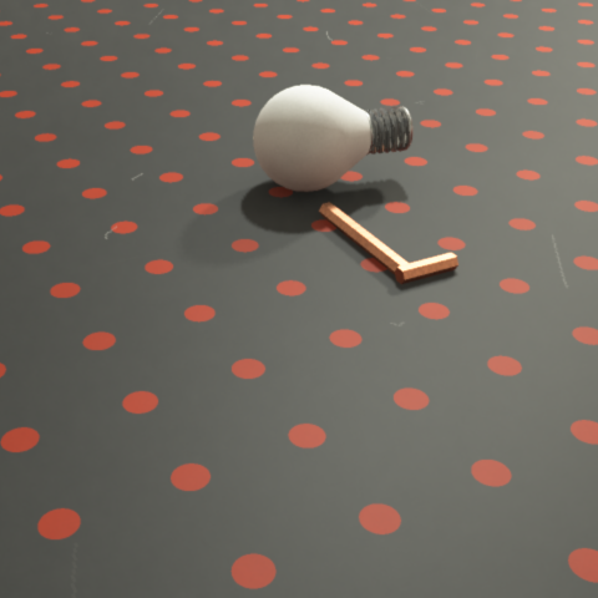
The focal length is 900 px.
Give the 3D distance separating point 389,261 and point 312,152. Around 0.053 m.
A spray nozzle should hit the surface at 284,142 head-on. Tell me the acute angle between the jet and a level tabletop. Around 16°.
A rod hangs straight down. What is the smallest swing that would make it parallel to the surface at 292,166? Around 10°.
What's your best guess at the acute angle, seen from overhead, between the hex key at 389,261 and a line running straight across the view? Around 61°.
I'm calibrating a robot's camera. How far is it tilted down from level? Around 32°.
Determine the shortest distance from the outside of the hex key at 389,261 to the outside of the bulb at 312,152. Around 0.009 m.
